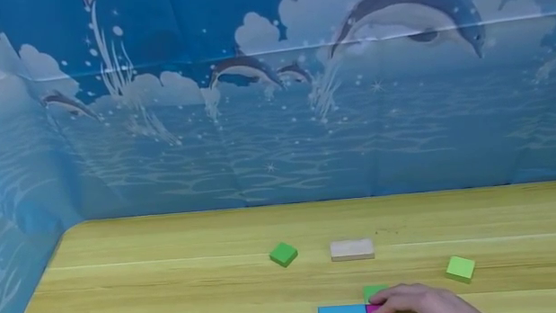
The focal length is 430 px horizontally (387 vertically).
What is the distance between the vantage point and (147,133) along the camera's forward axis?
0.570 m

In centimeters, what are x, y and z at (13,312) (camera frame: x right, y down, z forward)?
(-38.0, 24.8, 58.4)

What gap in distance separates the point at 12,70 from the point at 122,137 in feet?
0.477

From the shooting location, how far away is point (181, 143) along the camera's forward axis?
577 mm

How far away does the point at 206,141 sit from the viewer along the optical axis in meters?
0.571

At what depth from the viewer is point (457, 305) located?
42.1 centimetres

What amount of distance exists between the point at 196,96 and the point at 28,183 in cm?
32.0

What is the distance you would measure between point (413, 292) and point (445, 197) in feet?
0.773

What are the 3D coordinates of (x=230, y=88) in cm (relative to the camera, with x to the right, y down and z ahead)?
(-5.4, -8.5, 50.5)

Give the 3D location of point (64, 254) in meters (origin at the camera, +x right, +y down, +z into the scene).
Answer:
(-0.350, 0.177, 0.681)

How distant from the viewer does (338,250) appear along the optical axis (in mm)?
581

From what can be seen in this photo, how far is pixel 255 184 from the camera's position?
0.650 m

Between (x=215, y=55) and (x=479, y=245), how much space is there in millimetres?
429

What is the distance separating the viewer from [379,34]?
0.451 metres

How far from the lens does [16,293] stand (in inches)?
23.14

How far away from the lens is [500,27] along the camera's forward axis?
447mm
